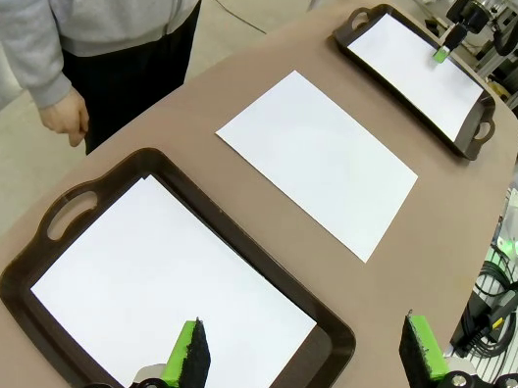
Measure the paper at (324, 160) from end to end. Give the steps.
Physical size: about 29.4 cm
Edges: (255, 101), (392, 219)
Size in pixels = sqrt((392 - 255)^2 + (219 - 101)^2) = 181 px
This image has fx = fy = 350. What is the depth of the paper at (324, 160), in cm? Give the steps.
Distance = focal length * physical size / size in pixels = 350 * 29.4 / 181 = 56.9 cm
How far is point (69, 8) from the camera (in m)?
0.36
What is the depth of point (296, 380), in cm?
41.7
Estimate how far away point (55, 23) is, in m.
0.38
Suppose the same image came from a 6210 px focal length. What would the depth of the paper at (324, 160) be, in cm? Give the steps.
Distance = focal length * physical size / size in pixels = 6210 * 29.4 / 181 = 1008.7 cm
